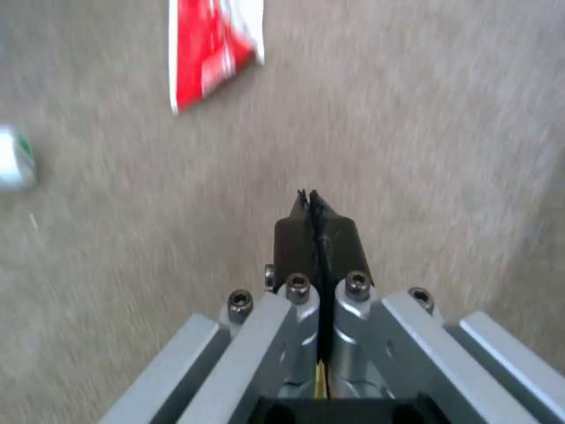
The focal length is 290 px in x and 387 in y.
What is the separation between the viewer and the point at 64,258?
226 mm

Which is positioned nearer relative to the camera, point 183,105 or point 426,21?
point 183,105

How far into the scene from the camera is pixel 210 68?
0.888 ft

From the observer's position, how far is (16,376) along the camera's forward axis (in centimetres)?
20.1

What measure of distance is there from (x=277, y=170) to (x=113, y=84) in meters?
0.171

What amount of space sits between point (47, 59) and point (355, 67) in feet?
1.023

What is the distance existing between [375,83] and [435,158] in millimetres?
88

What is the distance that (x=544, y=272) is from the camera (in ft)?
0.901

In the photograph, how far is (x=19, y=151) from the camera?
22.4 cm

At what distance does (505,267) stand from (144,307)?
1.070 ft

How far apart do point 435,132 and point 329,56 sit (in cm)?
13.1

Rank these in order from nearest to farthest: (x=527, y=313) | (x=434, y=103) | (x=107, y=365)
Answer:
(x=107, y=365) < (x=527, y=313) < (x=434, y=103)

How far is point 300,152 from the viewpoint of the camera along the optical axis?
27.9 centimetres

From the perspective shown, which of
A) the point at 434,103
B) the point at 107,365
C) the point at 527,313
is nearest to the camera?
the point at 107,365

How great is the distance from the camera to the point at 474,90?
12.99 inches

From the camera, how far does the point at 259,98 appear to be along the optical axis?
0.291m

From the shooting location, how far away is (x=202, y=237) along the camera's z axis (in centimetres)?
24.4

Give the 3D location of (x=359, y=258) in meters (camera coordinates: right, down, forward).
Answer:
(0.029, 0.013, 0.110)

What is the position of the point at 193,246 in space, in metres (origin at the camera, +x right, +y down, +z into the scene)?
(-0.077, 0.021, 0.241)

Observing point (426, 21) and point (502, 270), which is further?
point (426, 21)

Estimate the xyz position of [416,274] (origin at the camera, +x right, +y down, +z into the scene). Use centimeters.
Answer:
(12.1, 4.2, 25.9)

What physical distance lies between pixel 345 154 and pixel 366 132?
32 millimetres

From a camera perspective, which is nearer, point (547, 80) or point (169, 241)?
point (169, 241)
